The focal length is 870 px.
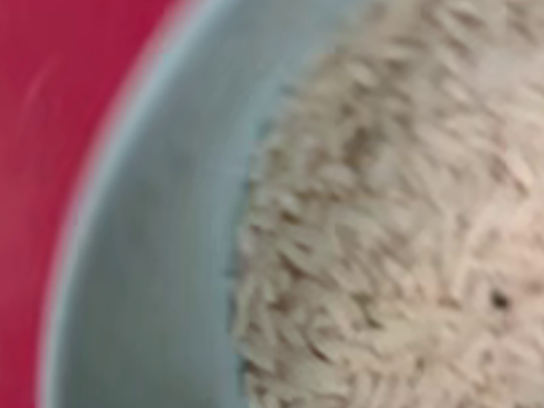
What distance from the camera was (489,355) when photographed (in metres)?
0.10

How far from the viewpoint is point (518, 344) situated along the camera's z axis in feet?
0.34

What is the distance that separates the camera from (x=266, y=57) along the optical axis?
96mm

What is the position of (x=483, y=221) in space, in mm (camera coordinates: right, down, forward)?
(23, 2, 101)

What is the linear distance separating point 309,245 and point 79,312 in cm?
2.8

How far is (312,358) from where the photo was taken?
10.6cm

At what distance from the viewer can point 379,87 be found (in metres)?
0.10

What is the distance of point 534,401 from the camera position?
0.11 meters

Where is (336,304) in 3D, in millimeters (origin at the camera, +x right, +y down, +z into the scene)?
(7, 12, 105)

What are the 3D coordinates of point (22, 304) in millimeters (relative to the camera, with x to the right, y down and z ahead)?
(-36, 14, 121)

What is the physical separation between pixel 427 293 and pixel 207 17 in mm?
40

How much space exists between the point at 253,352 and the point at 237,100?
0.03 metres

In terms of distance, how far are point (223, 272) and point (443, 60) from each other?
3.4cm

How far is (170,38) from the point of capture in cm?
10.2

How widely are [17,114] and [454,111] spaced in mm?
55

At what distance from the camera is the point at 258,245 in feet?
0.34

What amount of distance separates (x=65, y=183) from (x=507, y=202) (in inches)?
2.17

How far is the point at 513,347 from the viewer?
10.5 centimetres
